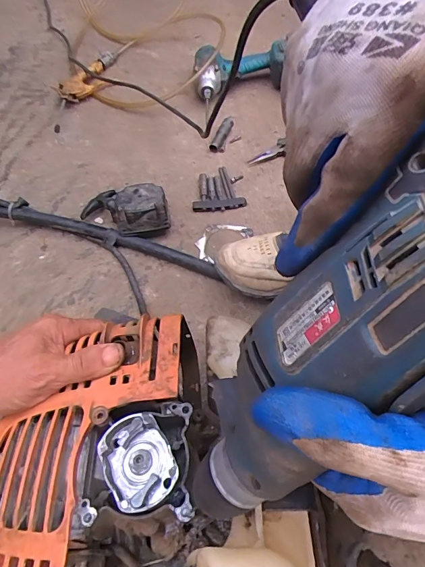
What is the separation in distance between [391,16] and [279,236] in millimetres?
402

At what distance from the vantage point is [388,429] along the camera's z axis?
143 millimetres

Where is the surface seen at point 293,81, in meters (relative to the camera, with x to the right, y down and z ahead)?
(0.039, -0.096, 0.182)

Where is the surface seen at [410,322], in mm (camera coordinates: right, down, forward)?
(73, 14, 140)

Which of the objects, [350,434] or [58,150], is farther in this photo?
[58,150]

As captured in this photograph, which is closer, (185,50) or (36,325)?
(36,325)

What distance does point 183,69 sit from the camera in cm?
90.4

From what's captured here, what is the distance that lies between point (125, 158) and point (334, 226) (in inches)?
25.58

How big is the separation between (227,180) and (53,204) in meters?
0.316

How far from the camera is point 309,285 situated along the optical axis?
17.0 cm

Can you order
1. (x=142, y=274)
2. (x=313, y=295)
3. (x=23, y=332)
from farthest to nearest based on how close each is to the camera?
(x=142, y=274)
(x=23, y=332)
(x=313, y=295)

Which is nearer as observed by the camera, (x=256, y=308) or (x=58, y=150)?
(x=256, y=308)

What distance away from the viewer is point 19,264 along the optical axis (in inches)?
24.64

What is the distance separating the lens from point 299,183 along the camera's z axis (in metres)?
0.183

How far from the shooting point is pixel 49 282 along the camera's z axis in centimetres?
60.6

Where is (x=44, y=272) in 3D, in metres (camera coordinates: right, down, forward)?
(-0.270, -0.018, 0.615)

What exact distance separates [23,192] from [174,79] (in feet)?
1.367

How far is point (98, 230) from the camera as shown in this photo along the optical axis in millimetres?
624

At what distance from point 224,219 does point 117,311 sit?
23.4cm

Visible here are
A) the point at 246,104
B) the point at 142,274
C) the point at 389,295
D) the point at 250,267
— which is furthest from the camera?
the point at 246,104

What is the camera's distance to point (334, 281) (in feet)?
0.522

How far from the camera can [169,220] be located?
2.101 feet

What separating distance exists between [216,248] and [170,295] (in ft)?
0.364
